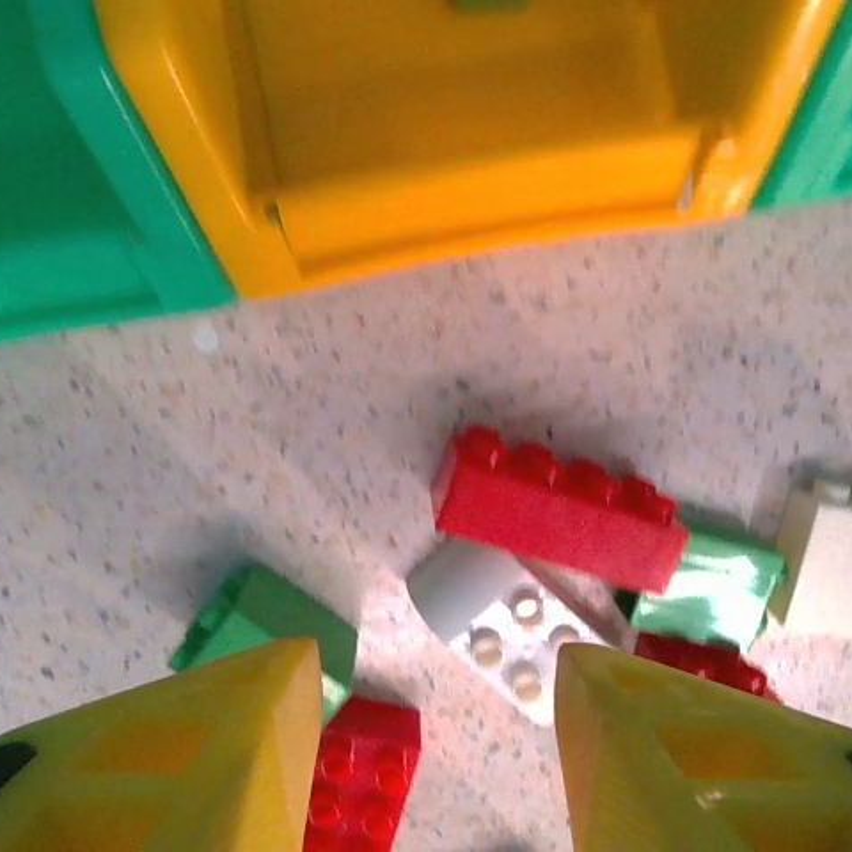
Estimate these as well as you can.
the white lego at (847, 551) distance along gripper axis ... 0.094 meters.
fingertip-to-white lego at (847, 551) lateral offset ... Right: 0.118 meters.
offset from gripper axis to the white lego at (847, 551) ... Right: 0.118 meters and down: 0.049 meters.
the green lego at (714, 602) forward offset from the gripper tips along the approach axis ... 0.088 meters.
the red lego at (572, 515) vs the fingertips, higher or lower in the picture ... Higher.
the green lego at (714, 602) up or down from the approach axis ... Down.
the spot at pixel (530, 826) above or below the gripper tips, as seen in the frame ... Below.
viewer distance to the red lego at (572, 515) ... 0.175 meters.
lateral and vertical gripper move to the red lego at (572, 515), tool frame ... Right: 0.034 meters and down: 0.027 meters.
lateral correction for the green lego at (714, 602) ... Right.
